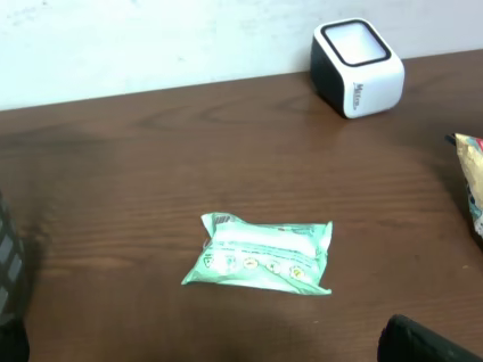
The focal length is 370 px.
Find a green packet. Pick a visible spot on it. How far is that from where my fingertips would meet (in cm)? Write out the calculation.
Where the fingertips would meet: at (197, 336), depth ≈ 9.5 cm
Green packet: at (264, 256), depth ≈ 31.9 cm
Forward = object depth - fingertip depth = 31.9 - 9.5 = 22.4 cm
Right of the fingertips ≈ 5.6 cm
Down from the fingertips ≈ 1.0 cm
Total distance = sqrt(forward^2 + right^2 + down^2) = sqrt(22.4^2 + 5.6^2 + 1.0^2) = 23.1 cm
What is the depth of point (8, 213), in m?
0.280
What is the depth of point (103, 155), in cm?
48.1
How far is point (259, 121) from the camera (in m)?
0.504
